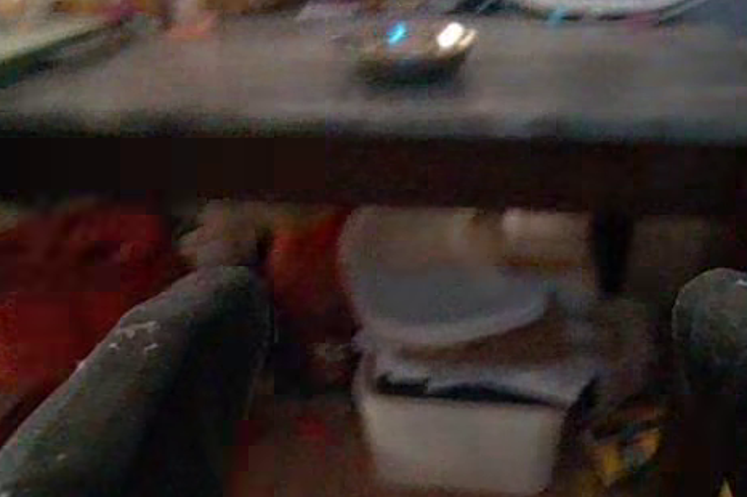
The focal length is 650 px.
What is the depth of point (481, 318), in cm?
93.6
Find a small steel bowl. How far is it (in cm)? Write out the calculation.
Position in the image: (404, 50)
Opposite edges: (352, 53), (470, 49)
Size in the image = sqrt((470 - 352)^2 + (53 - 49)^2) = 118 px
True size ≈ 10.4 cm
Distance from the camera = focal length * true size / size in the image = 650 * 10.4 / 118 = 57.3 cm
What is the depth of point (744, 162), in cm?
48.0
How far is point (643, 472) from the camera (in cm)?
95.8
